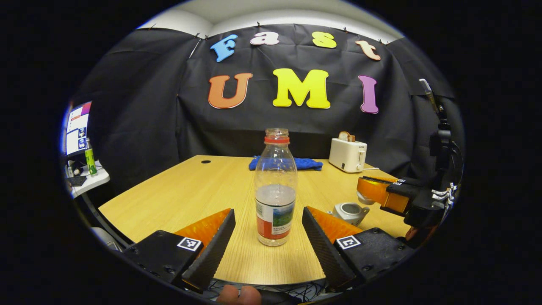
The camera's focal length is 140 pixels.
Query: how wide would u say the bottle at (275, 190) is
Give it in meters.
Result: roughly 0.054 meters
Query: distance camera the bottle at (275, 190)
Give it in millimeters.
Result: roughly 158 millimeters
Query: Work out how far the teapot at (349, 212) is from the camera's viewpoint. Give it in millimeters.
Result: roughly 199 millimeters
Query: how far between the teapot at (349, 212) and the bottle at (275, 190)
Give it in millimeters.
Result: roughly 162 millimeters
